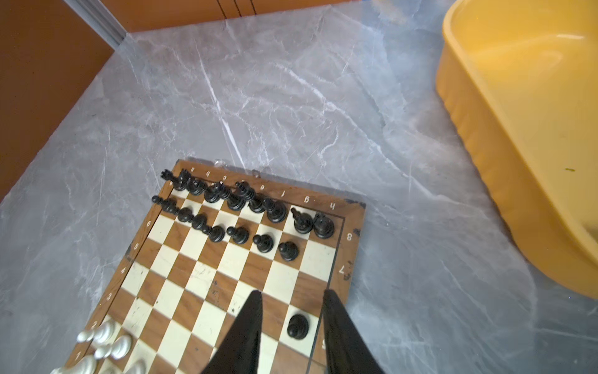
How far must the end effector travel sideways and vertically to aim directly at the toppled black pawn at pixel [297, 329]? right by 0.6 cm / down by 7.8 cm
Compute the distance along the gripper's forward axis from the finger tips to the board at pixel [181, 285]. 7.9 cm
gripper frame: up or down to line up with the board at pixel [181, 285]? down
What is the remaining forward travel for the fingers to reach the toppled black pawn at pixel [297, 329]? 3.3 cm
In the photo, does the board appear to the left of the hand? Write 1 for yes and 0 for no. 1
